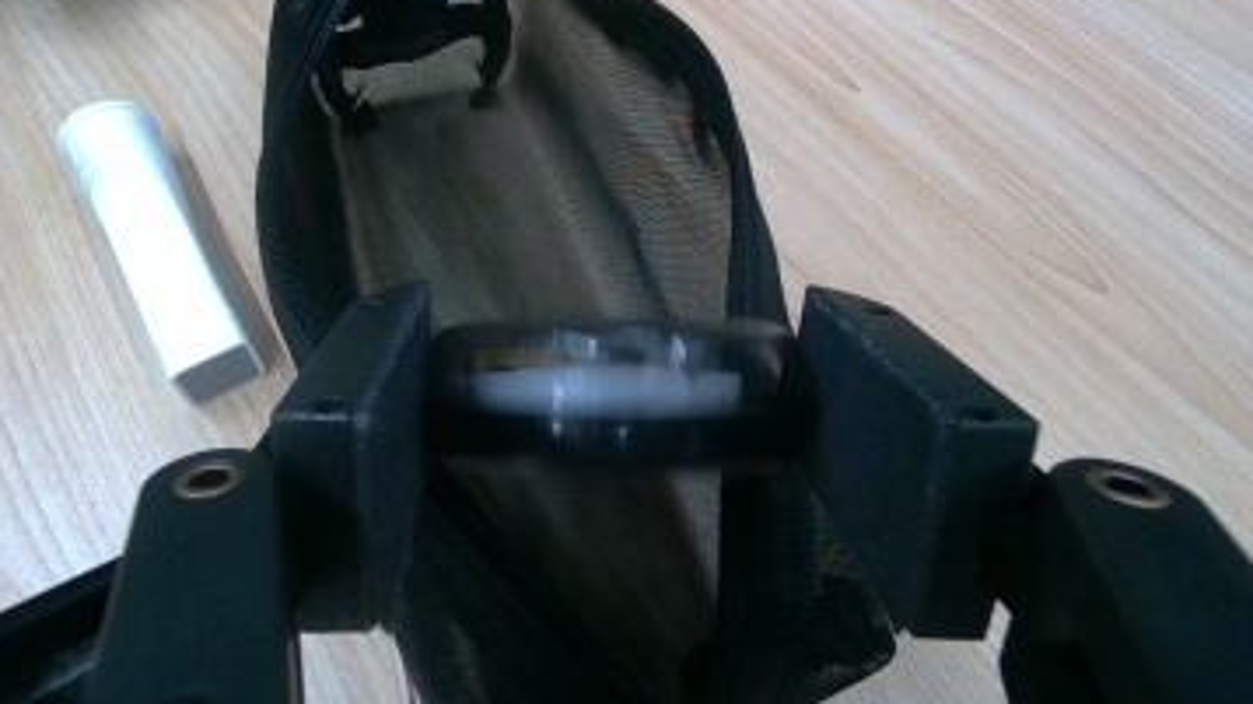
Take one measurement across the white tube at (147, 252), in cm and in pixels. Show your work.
Physical span ≈ 1.9 cm
Edges: (122, 265), (192, 232)
Span in the image = √((192 - 122)² + (265 - 232)²) = 77 px
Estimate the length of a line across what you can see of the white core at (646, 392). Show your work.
Physical span ≈ 3.2 cm
Edges: (474, 392), (740, 392)
Span in the image = 740 - 474 = 266 px
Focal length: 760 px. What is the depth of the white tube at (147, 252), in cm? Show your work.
Depth = focal length · physical span / span in the image = 760 · 1.9 / 77 = 18.8 cm
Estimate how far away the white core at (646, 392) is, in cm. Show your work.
Depth = focal length · physical span / span in the image = 760 · 3.2 / 266 = 9.1 cm
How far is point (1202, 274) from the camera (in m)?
0.226
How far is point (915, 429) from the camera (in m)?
0.074
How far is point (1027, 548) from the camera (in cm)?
7.0
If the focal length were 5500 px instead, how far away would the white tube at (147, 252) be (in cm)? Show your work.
Depth = focal length · physical span / span in the image = 5500 · 1.9 / 77 = 135.7 cm
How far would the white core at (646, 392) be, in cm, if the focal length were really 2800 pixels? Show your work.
Depth = focal length · physical span / span in the image = 2800 · 3.2 / 266 = 33.7 cm
